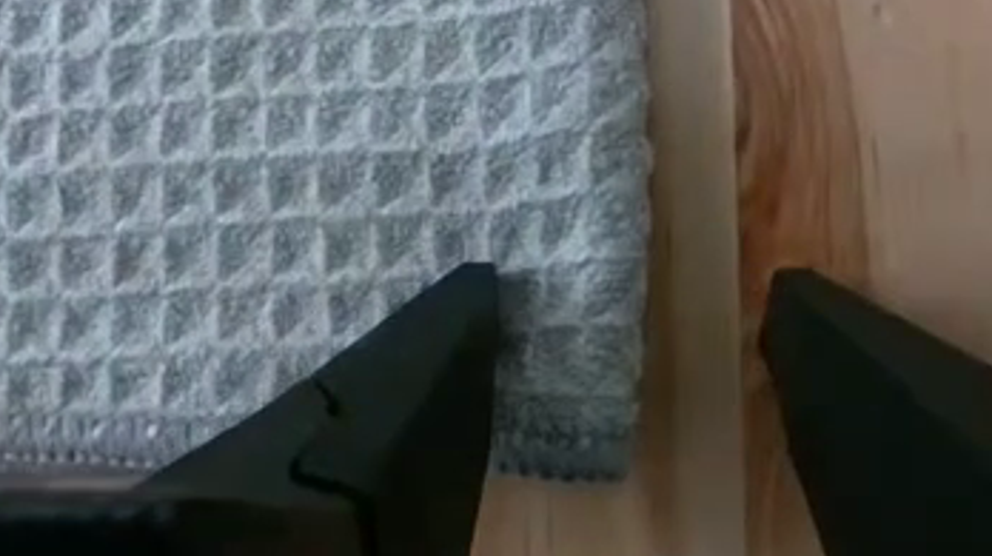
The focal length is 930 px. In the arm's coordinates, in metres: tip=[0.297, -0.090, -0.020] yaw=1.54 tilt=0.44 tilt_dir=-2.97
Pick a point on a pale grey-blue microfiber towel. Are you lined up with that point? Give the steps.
Pale grey-blue microfiber towel: at (146, 1)
Spot straight below the gripper: (653, 313)
Error right in the image ~ -0.062 m
Error up in the image ~ 0.038 m
Image right, in the arm's axes = (cos(yaw), sin(yaw)) = (cos(1.54), sin(1.54)) = (0.031, 1.000)
Image up, in the arm's axes = (-sin(yaw), cos(yaw)) = (-1.000, 0.031)
Move = error right * image right + error up * image up = -0.062 * (0.031, 1.000) + 0.038 * (-1.000, 0.031) = (-0.040, -0.061) m
Goal = tip + move = (0.297, -0.090) + (-0.040, -0.061) = (0.257, -0.151) m
Length of the move = sqrt((-0.040)**2 + (-0.061)**2) = 0.073 m
Lined up (within 0.02 m)? 0.073 >= 0.02, so no
